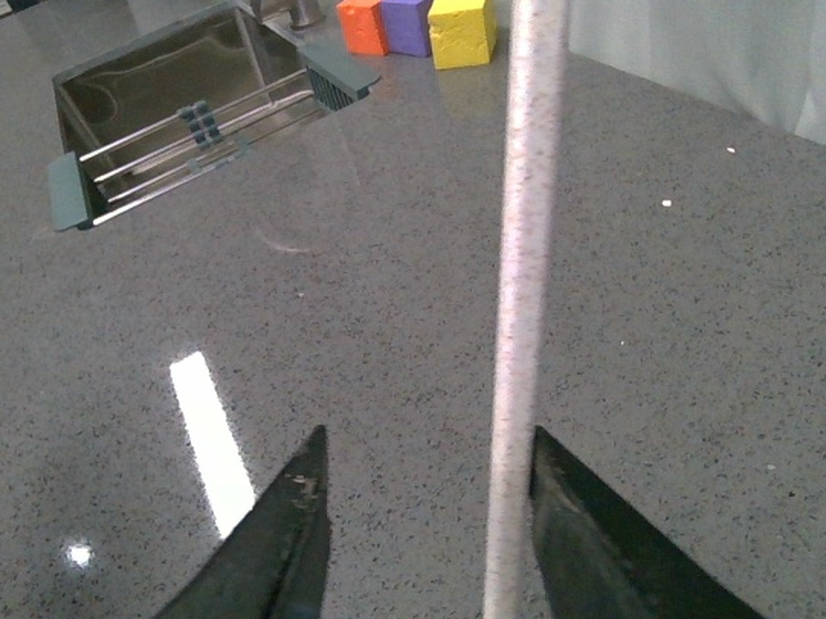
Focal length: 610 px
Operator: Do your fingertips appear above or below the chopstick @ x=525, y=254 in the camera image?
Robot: Below
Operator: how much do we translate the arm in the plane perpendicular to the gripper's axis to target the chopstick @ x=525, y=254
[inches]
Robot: Right: 0.5 inches, up: 1.4 inches
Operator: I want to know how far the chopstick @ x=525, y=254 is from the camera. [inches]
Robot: About 3.1 inches
